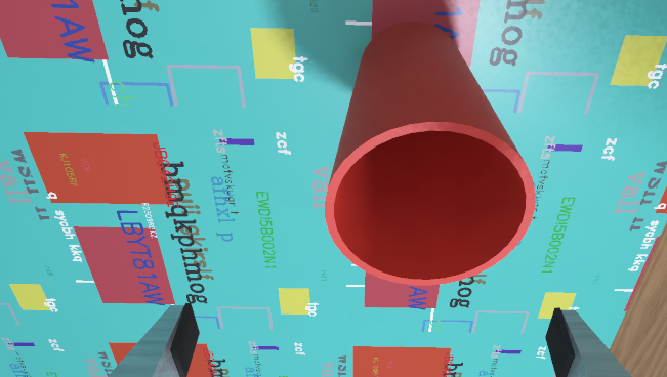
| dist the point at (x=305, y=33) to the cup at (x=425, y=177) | 8.5cm |
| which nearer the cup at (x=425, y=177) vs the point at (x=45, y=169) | the cup at (x=425, y=177) |
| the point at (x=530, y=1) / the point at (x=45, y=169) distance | 25.6cm |
